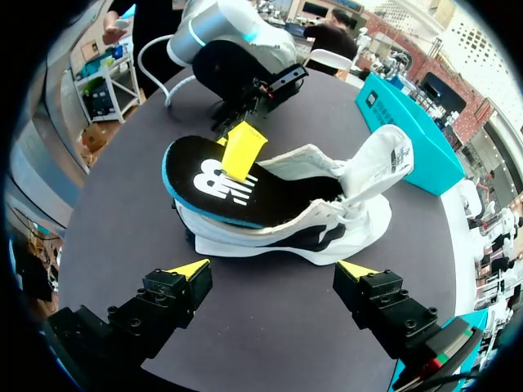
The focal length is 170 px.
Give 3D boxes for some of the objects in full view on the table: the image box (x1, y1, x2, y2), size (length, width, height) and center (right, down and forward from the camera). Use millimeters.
1. white sneaker: [163, 125, 413, 265]; [253, 91, 161]; [58, 10, 159] mm

